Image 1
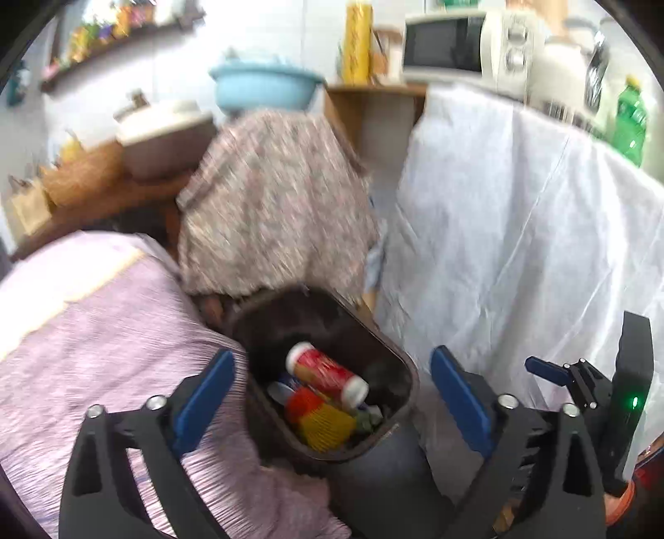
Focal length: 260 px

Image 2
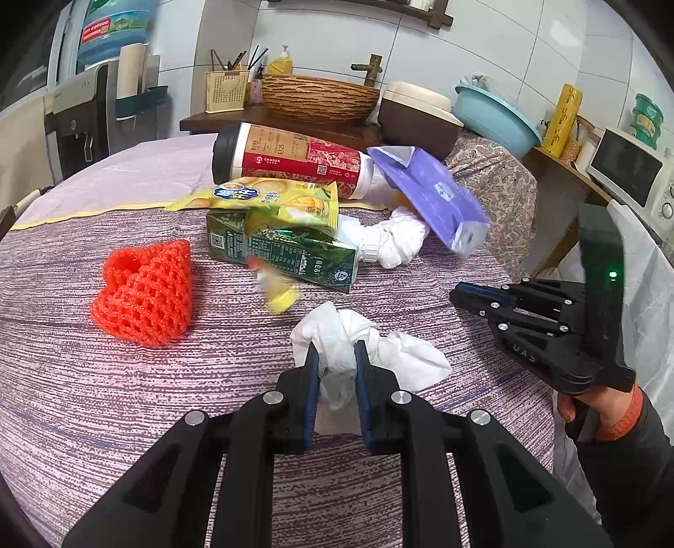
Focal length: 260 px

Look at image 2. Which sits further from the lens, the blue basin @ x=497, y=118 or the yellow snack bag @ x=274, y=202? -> the blue basin
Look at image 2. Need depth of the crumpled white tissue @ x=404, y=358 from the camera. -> 133 mm
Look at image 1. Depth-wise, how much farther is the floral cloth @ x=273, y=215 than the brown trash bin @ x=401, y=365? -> 296 mm
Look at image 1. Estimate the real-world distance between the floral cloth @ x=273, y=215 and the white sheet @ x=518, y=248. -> 574 mm
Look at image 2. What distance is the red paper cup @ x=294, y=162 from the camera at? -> 251 mm
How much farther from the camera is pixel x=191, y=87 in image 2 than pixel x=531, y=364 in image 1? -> 352 mm
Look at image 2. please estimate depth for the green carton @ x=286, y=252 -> 182 mm
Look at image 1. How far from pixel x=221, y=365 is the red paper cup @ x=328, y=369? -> 423 mm
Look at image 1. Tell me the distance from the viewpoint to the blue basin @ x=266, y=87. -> 494 mm
